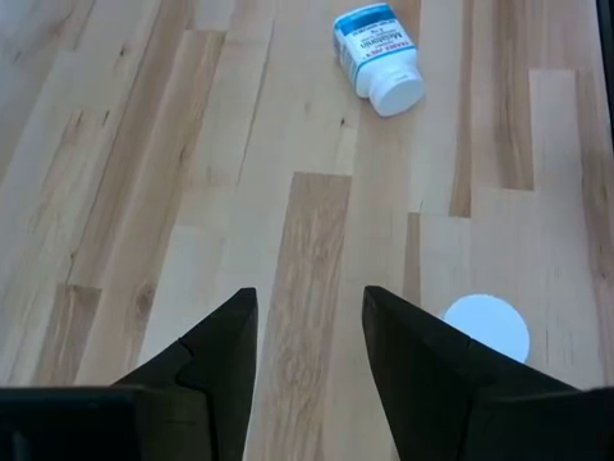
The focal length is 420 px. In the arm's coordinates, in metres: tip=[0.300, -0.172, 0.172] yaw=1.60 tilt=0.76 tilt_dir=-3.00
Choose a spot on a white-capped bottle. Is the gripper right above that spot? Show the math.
White-capped bottle: pixel (377, 54)
Spot straight below the gripper: (317, 369)
Offset right in the image ~ 0.056 m
Offset up in the image ~ 0.223 m
Image right, in the arm's axes = (cos(yaw), sin(yaw)) = (cos(1.60), sin(1.60)) = (-0.029, 1.000)
Image up, in the arm's axes = (-sin(yaw), cos(yaw)) = (-1.000, -0.029)
Move = offset right * image right + offset up * image up = 0.056 * (-0.029, 1.000) + 0.223 * (-1.000, -0.029) = (-0.225, 0.050) m
Goal = tip + move = (0.300, -0.172) + (-0.225, 0.050) = (0.075, -0.122) m
Distance to move = sqrt((-0.225)**2 + 0.050**2) = 0.230 m
Lined up (within 0.02 m)? 0.230 >= 0.02, so no
